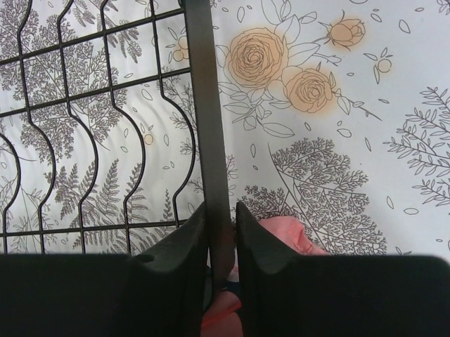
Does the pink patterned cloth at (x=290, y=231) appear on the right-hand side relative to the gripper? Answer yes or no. yes
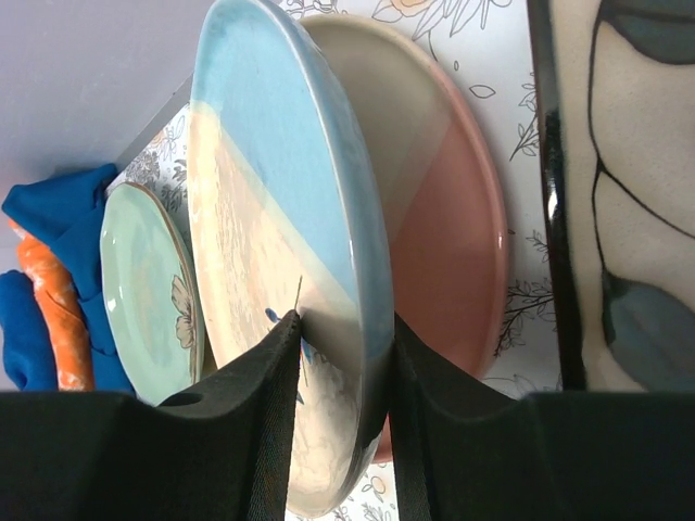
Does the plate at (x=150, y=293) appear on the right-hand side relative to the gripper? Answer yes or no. no
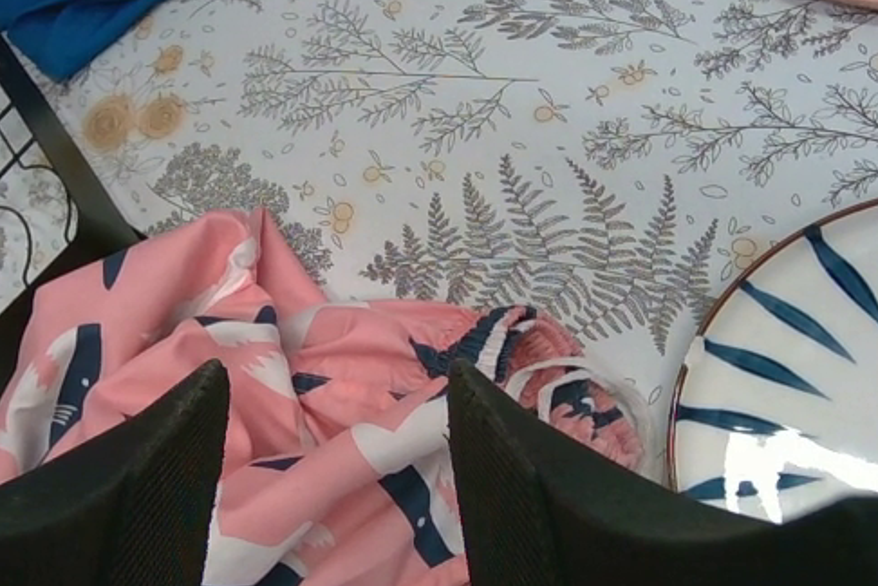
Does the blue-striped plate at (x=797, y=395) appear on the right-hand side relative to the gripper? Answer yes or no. yes
